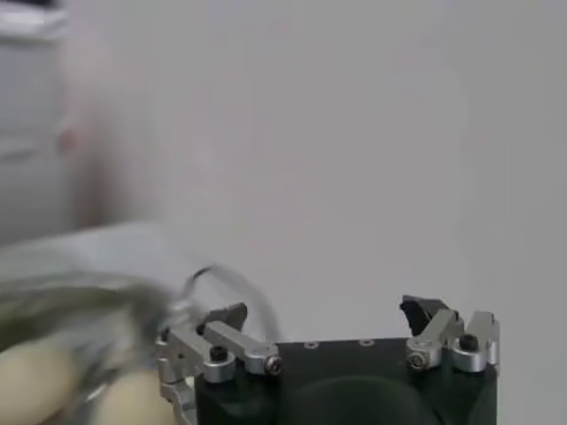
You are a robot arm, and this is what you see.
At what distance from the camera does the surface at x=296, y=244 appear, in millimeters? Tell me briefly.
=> The distance between the lens and the surface at x=296, y=244 is 553 mm.
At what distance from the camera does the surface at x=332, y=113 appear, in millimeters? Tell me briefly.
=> The estimated depth of the surface at x=332, y=113 from the camera is 456 mm.
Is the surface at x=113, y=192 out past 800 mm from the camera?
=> yes
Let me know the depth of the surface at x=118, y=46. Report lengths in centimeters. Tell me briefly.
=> The depth of the surface at x=118, y=46 is 88.0 cm.
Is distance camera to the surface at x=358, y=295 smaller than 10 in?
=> no
